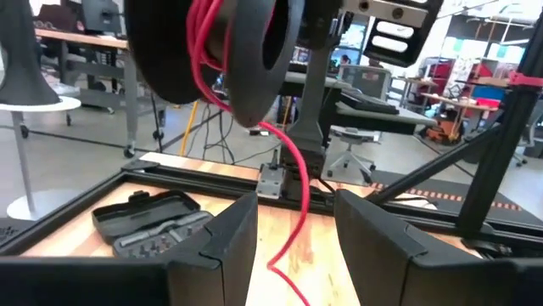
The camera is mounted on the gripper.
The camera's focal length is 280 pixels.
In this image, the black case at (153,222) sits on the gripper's left.
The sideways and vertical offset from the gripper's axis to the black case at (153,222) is 20.6 cm to the left and 19.9 cm down.
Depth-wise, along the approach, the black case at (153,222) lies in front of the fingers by 28.5 cm.
